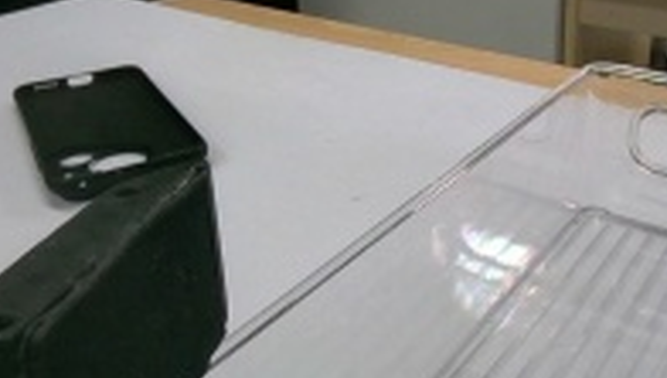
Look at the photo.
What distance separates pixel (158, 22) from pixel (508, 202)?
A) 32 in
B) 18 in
B
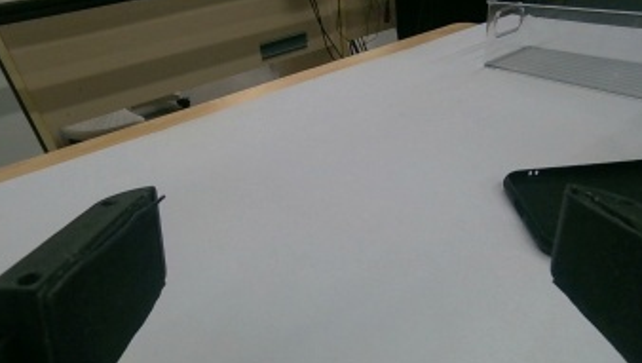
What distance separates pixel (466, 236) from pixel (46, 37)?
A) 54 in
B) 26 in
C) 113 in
A
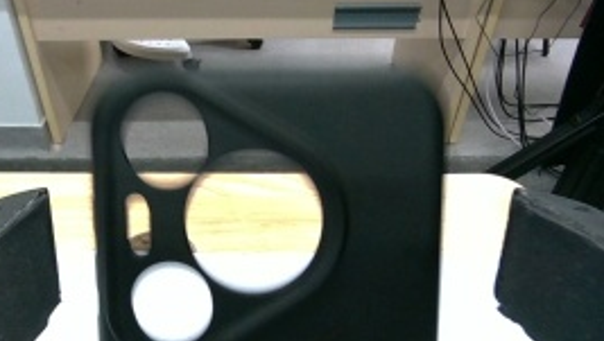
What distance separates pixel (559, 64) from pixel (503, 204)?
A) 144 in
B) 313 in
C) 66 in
C
